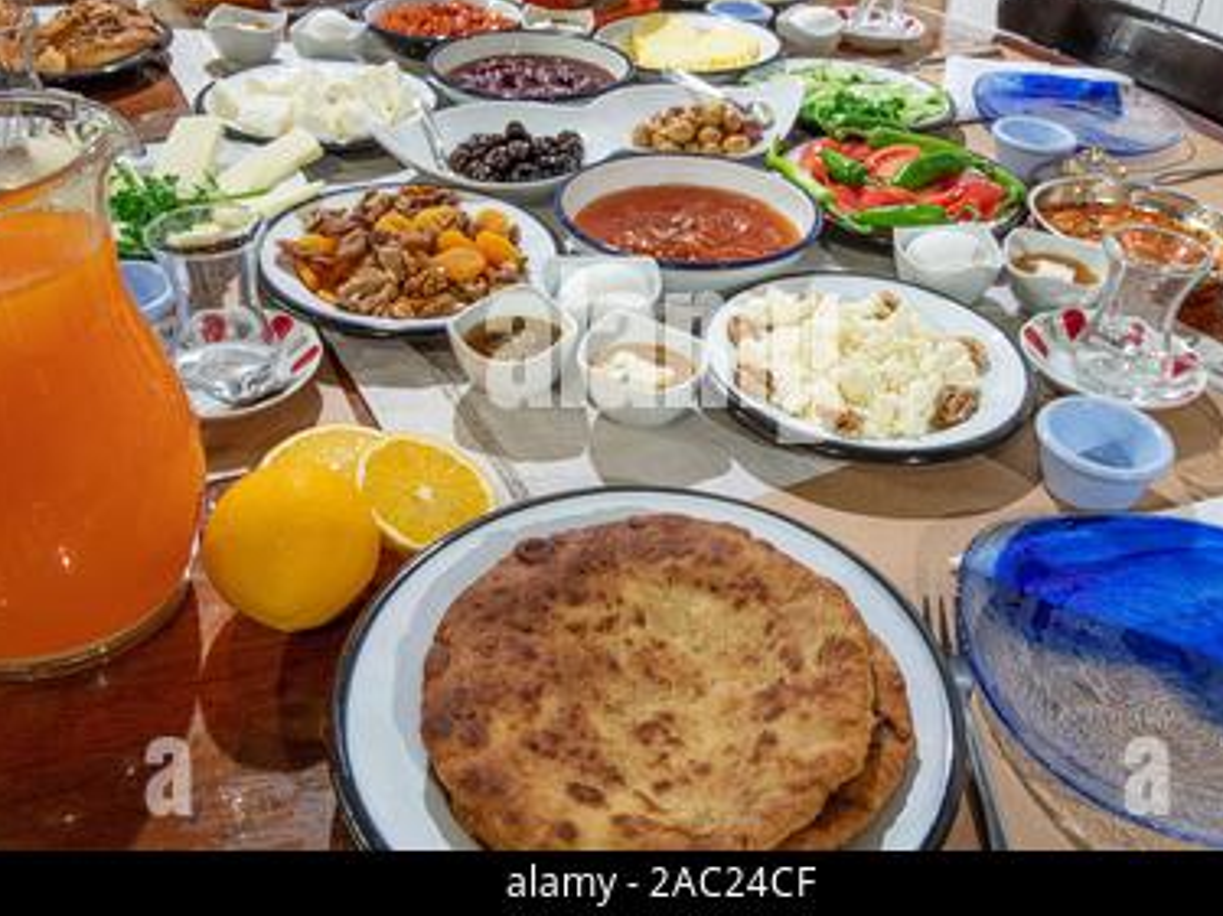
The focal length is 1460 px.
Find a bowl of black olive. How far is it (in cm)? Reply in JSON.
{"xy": [497, 148], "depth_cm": 103.4}
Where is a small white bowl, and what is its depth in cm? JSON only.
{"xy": [693, 177], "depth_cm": 103.7}
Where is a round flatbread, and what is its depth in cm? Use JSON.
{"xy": [647, 692], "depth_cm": 64.0}
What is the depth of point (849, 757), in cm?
60.1
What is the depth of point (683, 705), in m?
0.637
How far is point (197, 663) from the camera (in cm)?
67.4
